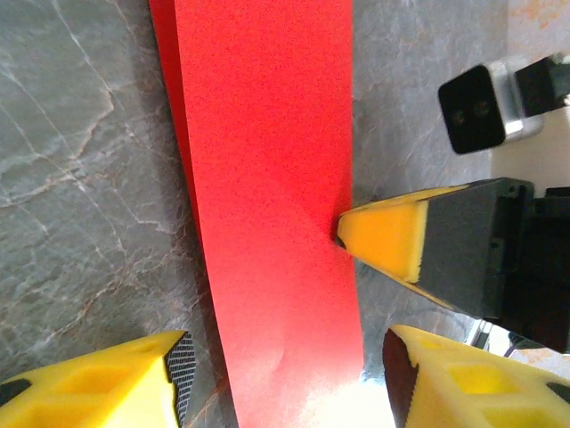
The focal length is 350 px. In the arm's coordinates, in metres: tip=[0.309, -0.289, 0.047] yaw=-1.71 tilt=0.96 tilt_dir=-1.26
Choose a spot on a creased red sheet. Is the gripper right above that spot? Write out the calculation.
Creased red sheet: at (258, 70)
Going straight down, the gripper lands at: (206, 317)
Offset right in the picture ≈ 0.024 m
Offset up in the picture ≈ 0.083 m
Picture right, in the arm's axes = (cos(yaw), sin(yaw)) = (cos(-1.71), sin(-1.71)) = (-0.139, -0.990)
Picture up, in the arm's axes = (-sin(yaw), cos(yaw)) = (0.990, -0.139)
Move = offset right × picture right + offset up × picture up = 0.024 × (-0.139, -0.990) + 0.083 × (0.990, -0.139) = (0.079, -0.035) m
Goal = tip + move = (0.309, -0.289) + (0.079, -0.035) = (0.388, -0.324) m
Distance to move = √(0.079² + (-0.035)²) = 0.086 m
Lined up (within 0.02 m)? 0.086 ≥ 0.02, so no
